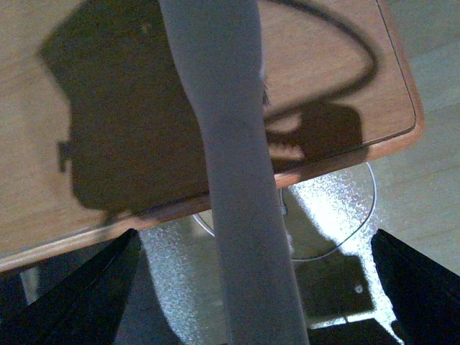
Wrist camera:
Tell the distance of the fingers tips to the brush handle located at (249, 240). Tell me briefly.

It's 12 millimetres.

